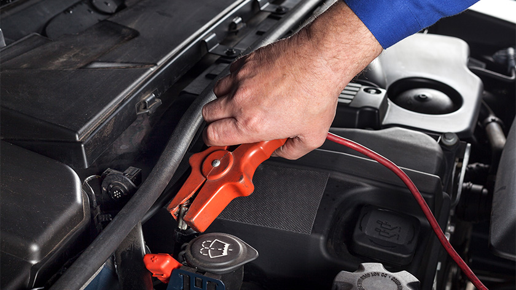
Give the depth of the red plastic clip @ column 220, row 180 relative to the camera.
24.2 in
camera to the plastic fastener @ column 161, row 265 distance pls
22.7 in
Range to the surface at column 377, row 74?
34.8 in
Of the round engine cover cap @ column 218, row 253 and the surface at column 409, row 203, which has the smaller depth?
the round engine cover cap @ column 218, row 253
How far from the camera would you say the surface at column 370, row 201 is?
26.4 in
The surface at column 293, row 56 — depth?
23.8 in
Based on this photo, what's the distance between the plastic fastener @ column 161, row 265 and the round engine cover cap @ column 218, row 253?
1.9 in
